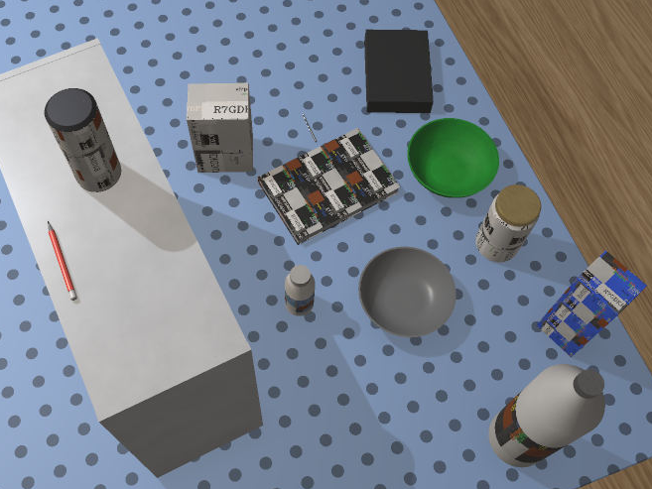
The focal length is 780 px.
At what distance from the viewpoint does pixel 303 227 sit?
127.9cm

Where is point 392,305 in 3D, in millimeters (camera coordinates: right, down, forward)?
(105, 98, 1244)

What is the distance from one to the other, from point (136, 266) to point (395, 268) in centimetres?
52.0

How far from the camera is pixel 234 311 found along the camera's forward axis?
123.3 centimetres

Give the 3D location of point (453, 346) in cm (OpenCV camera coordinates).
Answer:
(19.8, 15.9, 122.4)

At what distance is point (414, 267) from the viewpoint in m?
1.261

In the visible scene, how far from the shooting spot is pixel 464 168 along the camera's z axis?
53.40 inches

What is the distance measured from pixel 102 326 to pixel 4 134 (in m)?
0.280

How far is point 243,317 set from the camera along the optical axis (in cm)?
122.9

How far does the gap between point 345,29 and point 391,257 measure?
491 mm

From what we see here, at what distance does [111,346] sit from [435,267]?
593mm

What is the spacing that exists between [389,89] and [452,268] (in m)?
0.342

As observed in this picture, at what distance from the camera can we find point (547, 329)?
122.5cm

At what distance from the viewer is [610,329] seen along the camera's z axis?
1.246 metres

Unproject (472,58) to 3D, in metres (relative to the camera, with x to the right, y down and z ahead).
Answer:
(0.420, -0.534, 2.248)

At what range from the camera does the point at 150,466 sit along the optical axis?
3.422 ft

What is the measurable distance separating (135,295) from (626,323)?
1.439 metres

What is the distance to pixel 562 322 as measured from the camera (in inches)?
46.28
